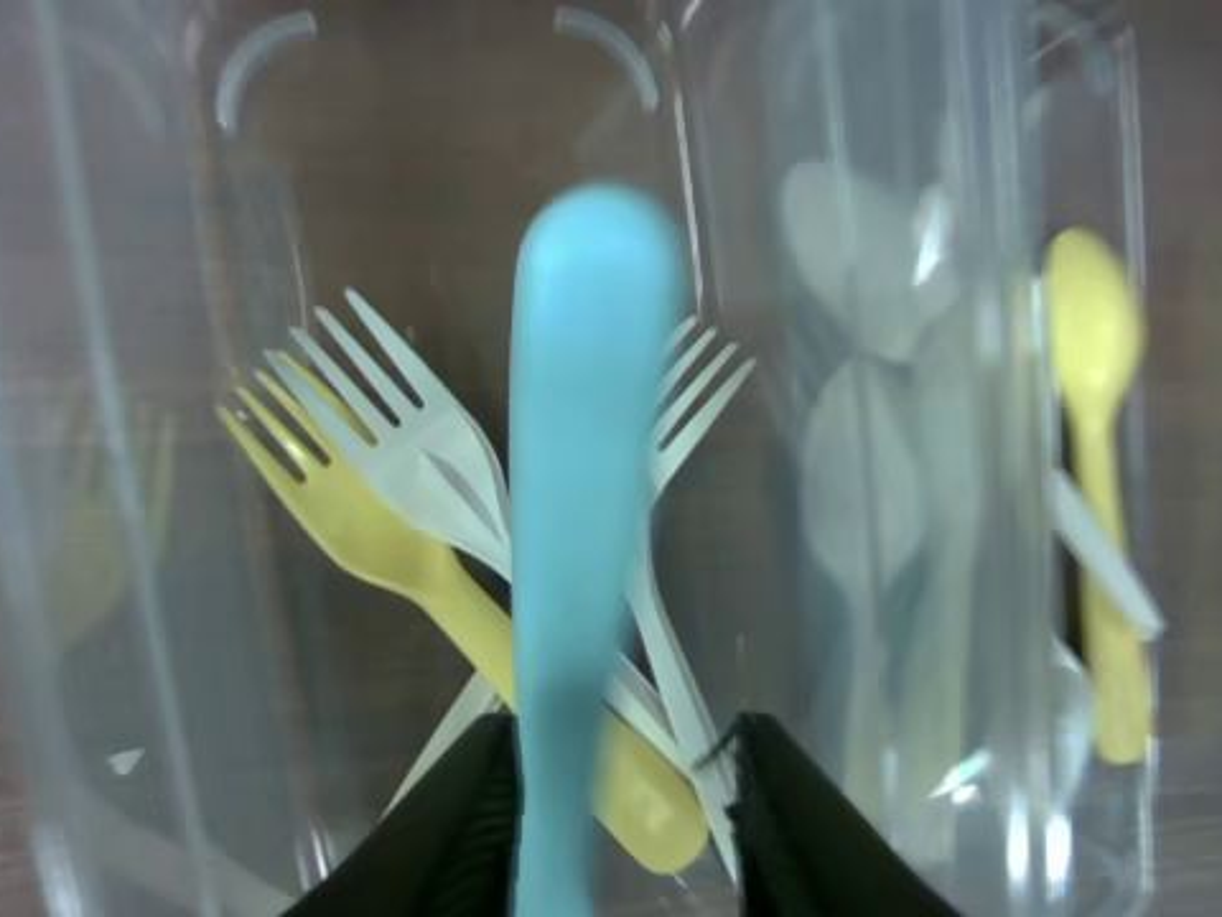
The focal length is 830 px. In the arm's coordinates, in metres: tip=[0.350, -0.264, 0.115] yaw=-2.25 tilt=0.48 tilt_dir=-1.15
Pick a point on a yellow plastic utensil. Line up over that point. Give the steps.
Yellow plastic utensil: pixel (375, 546)
Where the gripper would land: (526, 584)
Gap right in the image ≈ -0.035 m
Gap up in the image ≈ 0.010 m
Image right, in the arm's axes = (cos(yaw), sin(yaw)) = (cos(-2.25), sin(-2.25)) = (-0.628, -0.778)
Image up, in the arm's axes = (-sin(yaw), cos(yaw)) = (0.778, -0.628)
Move = gap right × image right + gap up × image up = -0.035 × (-0.628, -0.778) + 0.010 × (0.778, -0.628) = (0.030, 0.021) m
New position = tip + move = (0.350, -0.264) + (0.030, 0.021) = (0.380, -0.243) m
Length of the move = √(0.030² + 0.021²) = 0.037 m
Lined up before the move (within 0.02 m)? 0.037 ≥ 0.02, so no
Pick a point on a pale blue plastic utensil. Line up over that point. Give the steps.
Pale blue plastic utensil: pixel (574, 505)
Where the gripper would land: (526, 584)
Gap right in the image ≈ 0.011 m
Gap up in the image ≈ 0.019 m
Image right, in the arm's axes = (cos(yaw), sin(yaw)) = (cos(-2.25), sin(-2.25)) = (-0.628, -0.778)
Image up, in the arm's axes = (-sin(yaw), cos(yaw)) = (0.778, -0.628)
Move = gap right × image right + gap up × image up = 0.011 × (-0.628, -0.778) + 0.019 × (0.778, -0.628) = (0.008, -0.020) m
New position = tip + move = (0.350, -0.264) + (0.008, -0.020) = (0.358, -0.284) m
Length of the move = √(0.008² + (-0.020)²) = 0.022 m
Lined up before the move (within 0.02 m)? 0.022 ≥ 0.02, so no
